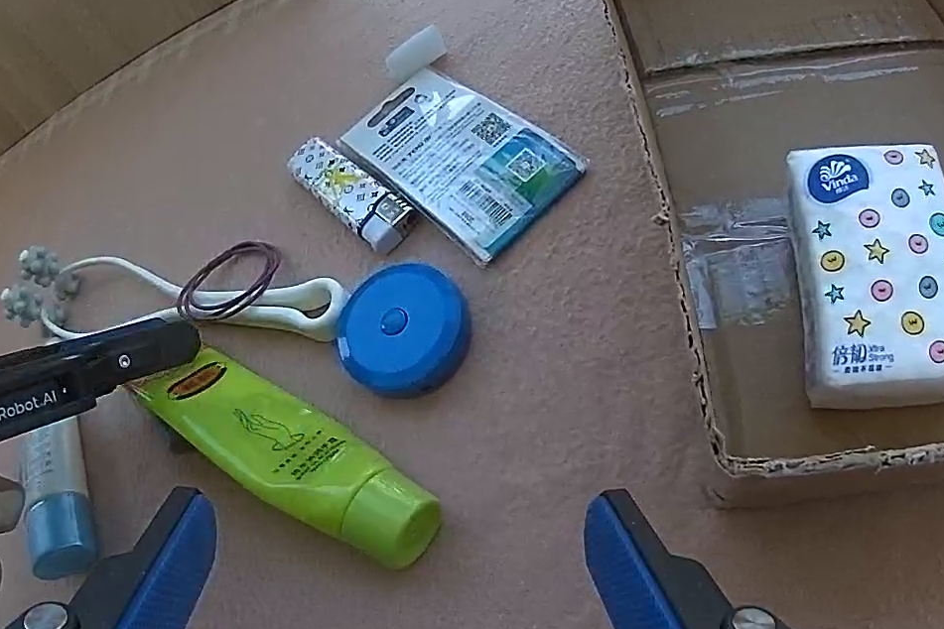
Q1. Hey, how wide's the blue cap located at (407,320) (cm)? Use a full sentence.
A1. The real width of the blue cap located at (407,320) is roughly 4.9 centimetres.

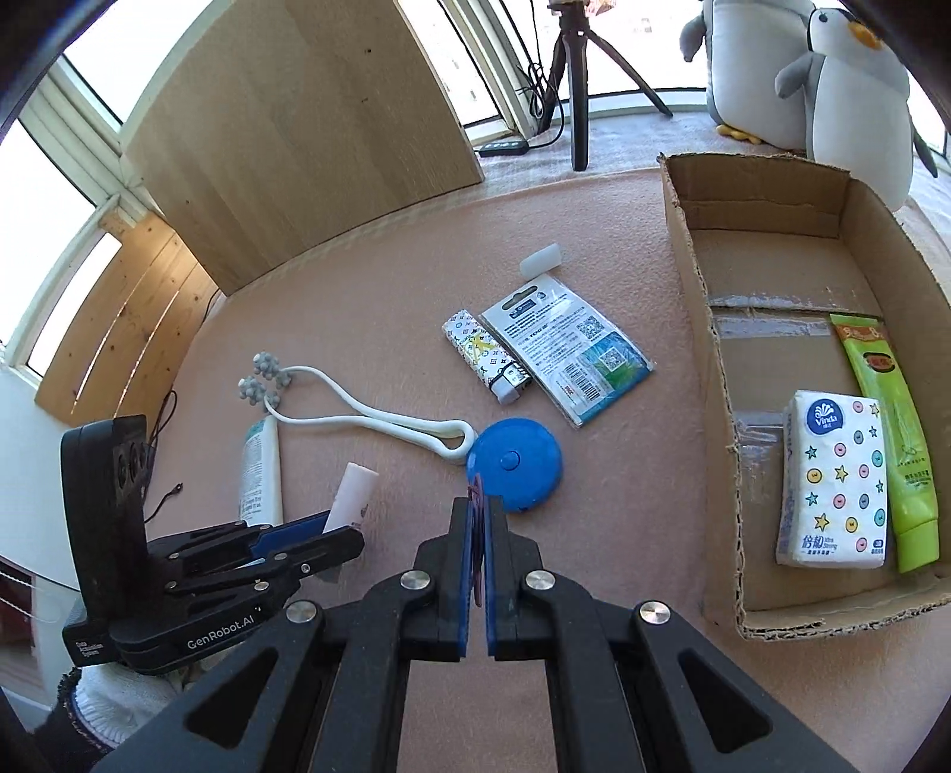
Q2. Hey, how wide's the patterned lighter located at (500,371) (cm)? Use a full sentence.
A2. The real width of the patterned lighter located at (500,371) is roughly 2.3 centimetres.

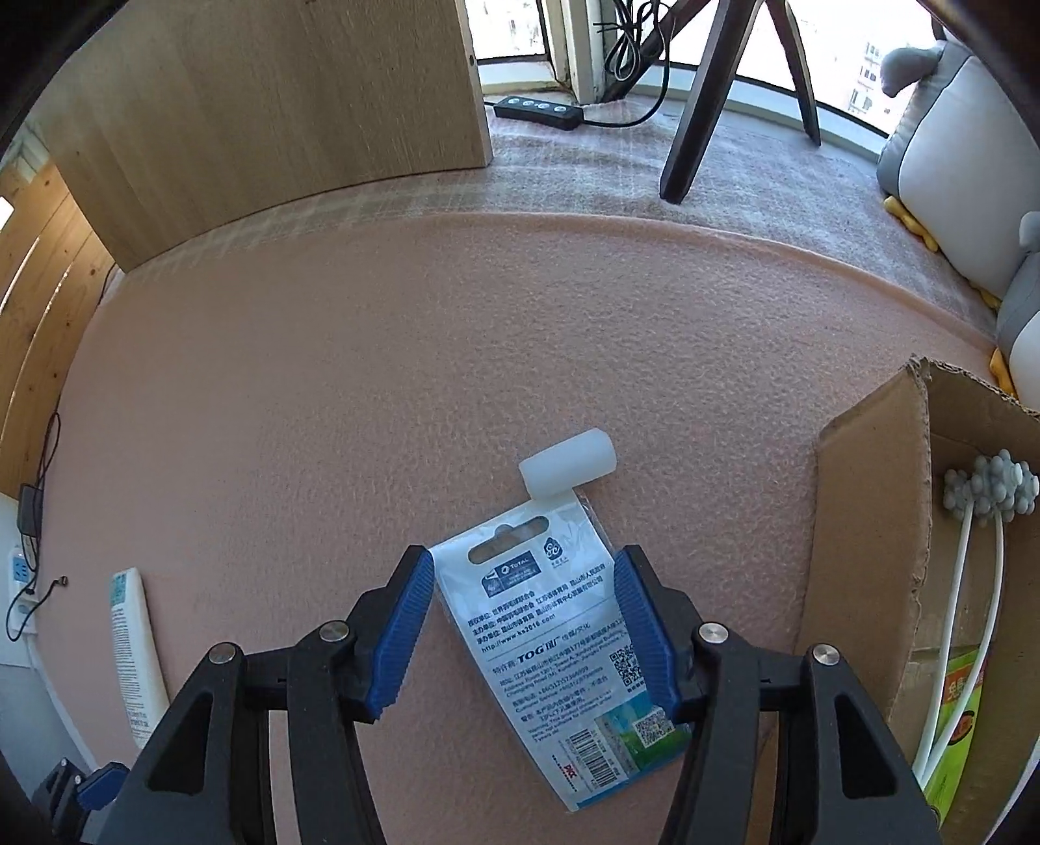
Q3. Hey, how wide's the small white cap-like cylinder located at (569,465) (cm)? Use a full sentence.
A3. The real width of the small white cap-like cylinder located at (569,465) is roughly 1.5 centimetres.

